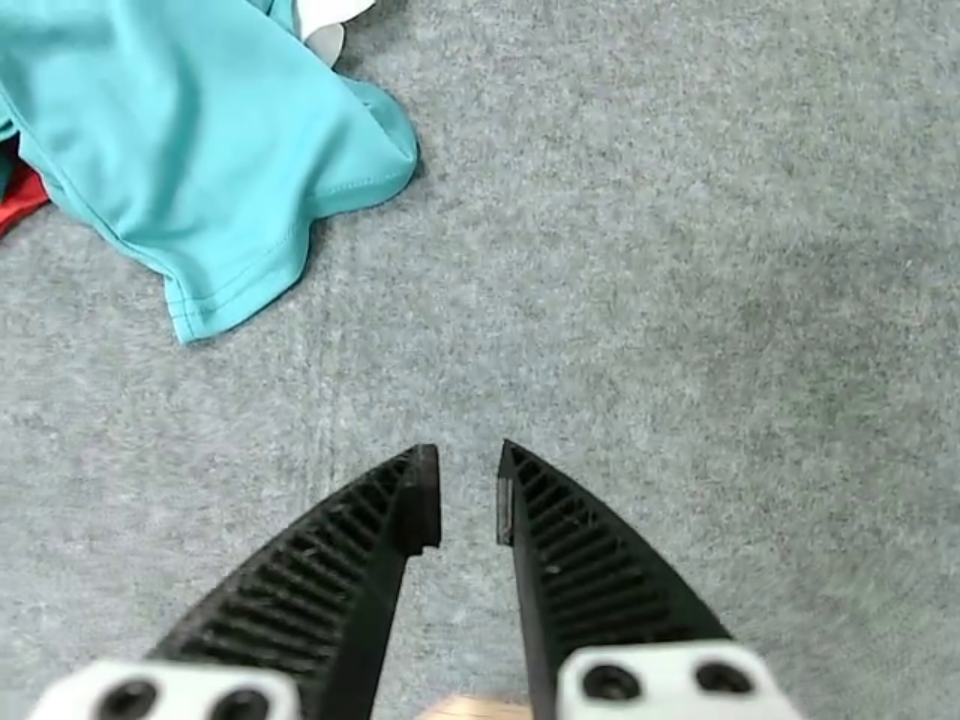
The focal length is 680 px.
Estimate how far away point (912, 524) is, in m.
0.283
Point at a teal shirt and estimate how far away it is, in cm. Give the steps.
Pixel: (197, 135)
Endpoints: (36, 171), (414, 171)
Size in the image = 414 - 36 = 378 px
Physical size ≈ 16.0 cm
Distance = focal length · physical size / size in the image = 680 · 16.0 / 378 = 28.8 cm
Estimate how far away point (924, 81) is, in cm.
29.8
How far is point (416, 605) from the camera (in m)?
0.297
